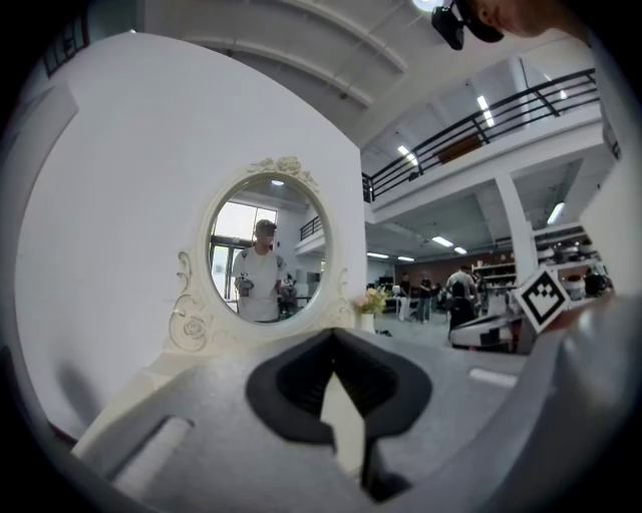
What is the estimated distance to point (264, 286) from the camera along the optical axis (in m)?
0.48

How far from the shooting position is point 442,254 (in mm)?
4684

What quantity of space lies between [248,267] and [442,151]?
119.46 inches

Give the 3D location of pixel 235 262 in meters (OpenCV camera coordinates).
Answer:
(-0.287, 0.022, 0.440)

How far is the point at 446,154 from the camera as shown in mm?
1757

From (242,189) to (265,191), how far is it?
8.6 centimetres

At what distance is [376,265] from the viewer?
14.706 feet

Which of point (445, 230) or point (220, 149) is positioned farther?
point (445, 230)

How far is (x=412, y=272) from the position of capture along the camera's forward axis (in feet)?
15.32

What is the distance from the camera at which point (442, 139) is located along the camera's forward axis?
6.220 ft

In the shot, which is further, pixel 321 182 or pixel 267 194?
pixel 321 182

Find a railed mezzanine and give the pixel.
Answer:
(480,125)

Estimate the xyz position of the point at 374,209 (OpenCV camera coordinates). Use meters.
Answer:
(0.962, -0.891, 2.833)

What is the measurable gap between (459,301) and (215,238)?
252.4cm

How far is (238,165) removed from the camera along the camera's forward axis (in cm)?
45.5

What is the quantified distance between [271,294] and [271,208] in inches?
12.16

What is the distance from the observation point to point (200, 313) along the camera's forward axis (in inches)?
13.57

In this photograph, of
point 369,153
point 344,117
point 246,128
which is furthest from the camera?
point 369,153
